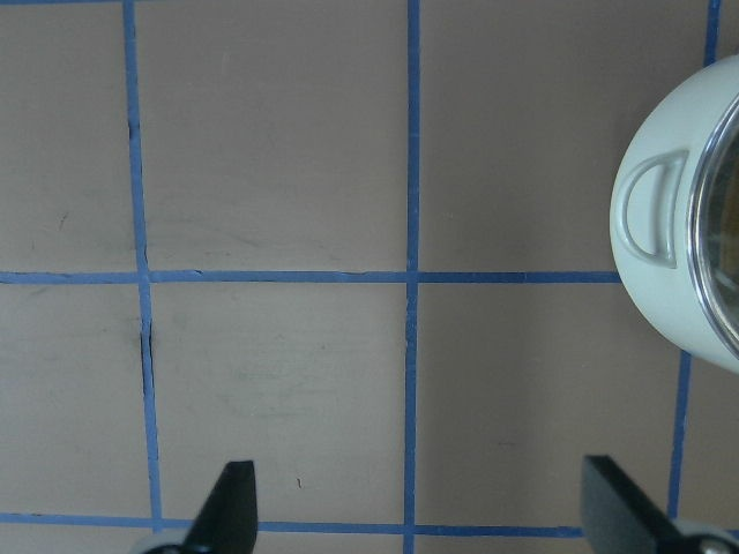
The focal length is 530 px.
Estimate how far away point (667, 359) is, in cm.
46.6
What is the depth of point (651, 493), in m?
0.48
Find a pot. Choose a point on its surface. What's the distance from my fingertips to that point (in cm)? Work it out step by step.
Where the fingertips would meet: at (413, 470), depth ~ 16.0 cm
Pot: at (676, 191), depth ~ 32.8 cm
Forward = object depth - fingertip depth = 32.8 - 16.0 = 16.8 cm
Right of the fingertips ~ 17.4 cm
Down from the fingertips ~ -11.1 cm
Distance = sqrt(forward**2 + right**2 + down**2) = sqrt(16.8**2 + 17.4**2 + (-11.1)**2) = 26.6 cm
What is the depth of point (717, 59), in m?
0.43
